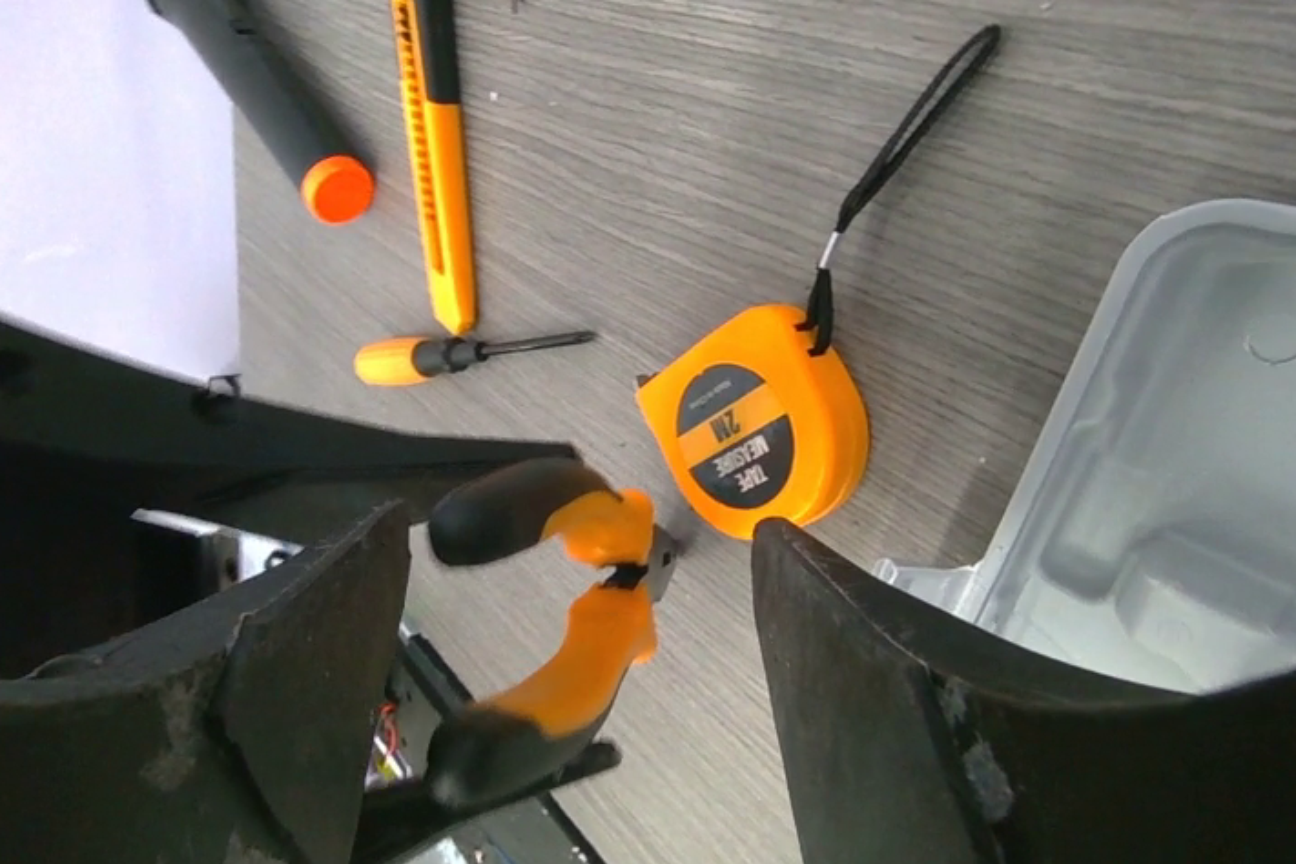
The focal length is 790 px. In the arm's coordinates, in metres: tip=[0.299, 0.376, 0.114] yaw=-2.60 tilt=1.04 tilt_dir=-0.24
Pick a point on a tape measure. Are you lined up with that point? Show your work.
Tape measure: pixel (751, 401)
Going straight down, the gripper lands at: (818, 463)
Gap right in the image ≈ -0.019 m
Gap up in the image ≈ 0.013 m
Image right, in the arm's axes = (cos(yaw), sin(yaw)) = (cos(-2.60), sin(-2.60)) = (-0.857, -0.516)
Image up, in the arm's axes = (-sin(yaw), cos(yaw)) = (0.516, -0.857)
Move = gap right * image right + gap up * image up = -0.019 * (-0.857, -0.516) + 0.013 * (0.516, -0.857) = (0.023, -0.001) m
Goal = tip + move = (0.299, 0.376) + (0.023, -0.001) = (0.322, 0.375) m
Distance to move = sqrt(0.023^2 + (-0.001)^2) = 0.023 m
Lined up (within 0.02 m)? 0.023 >= 0.02, so no
